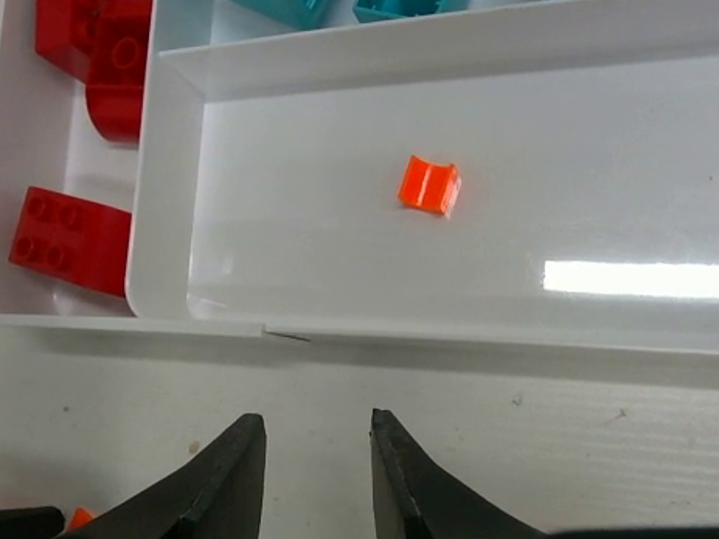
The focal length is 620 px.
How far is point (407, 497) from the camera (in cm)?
9.2
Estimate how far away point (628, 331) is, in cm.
19.5
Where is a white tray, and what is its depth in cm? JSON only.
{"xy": [640, 135], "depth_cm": 19.7}
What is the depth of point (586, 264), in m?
0.201
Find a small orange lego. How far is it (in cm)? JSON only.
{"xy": [430, 187], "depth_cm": 21.4}
